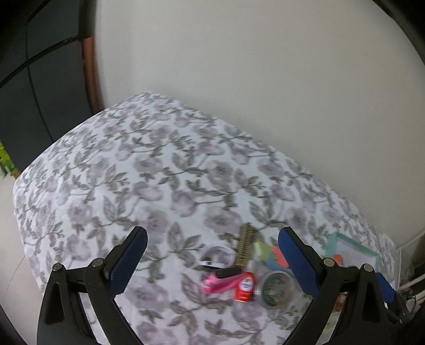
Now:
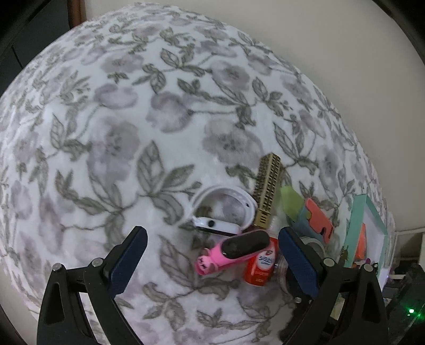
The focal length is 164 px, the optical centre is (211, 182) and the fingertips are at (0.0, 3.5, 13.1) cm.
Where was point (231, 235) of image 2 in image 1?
[221, 268]
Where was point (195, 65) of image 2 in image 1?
[196, 168]
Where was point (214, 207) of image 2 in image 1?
[212, 257]
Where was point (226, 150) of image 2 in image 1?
[218, 225]
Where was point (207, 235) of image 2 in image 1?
[209, 272]
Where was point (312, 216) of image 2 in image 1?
[279, 257]
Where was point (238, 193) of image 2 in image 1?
[226, 249]
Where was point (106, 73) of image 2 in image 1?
[138, 172]
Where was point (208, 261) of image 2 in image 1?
[209, 282]
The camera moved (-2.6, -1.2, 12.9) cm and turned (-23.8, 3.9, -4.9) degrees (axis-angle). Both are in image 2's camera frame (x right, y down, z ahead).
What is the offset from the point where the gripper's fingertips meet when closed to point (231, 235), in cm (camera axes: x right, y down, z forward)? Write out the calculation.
Same point in image 1: (221, 268)
Lens distortion: too large to triangulate
Depth ≈ 13.3 cm
Right of the camera ≈ 1.6 cm
Down from the camera ≈ 4.5 cm
From the fingertips = (right, down, depth) - fingertips = (1.6, 4.5, 13.3) - (0.0, 3.5, 13.1) = (1.6, 1.0, 0.2) cm
Between the fingers? maybe
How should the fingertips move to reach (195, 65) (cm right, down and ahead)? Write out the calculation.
Same point in image 1: (196, 168)
Lens distortion: too large to triangulate
Depth ≈ 19.6 cm
Right of the camera ≈ -2.5 cm
Down from the camera ≈ -17.2 cm
From the fingertips = (right, down, depth) - fingertips = (-2.5, -17.2, 19.6) - (0.0, 3.5, 13.1) = (-2.5, -20.7, 6.5) cm
Between the fingers? no
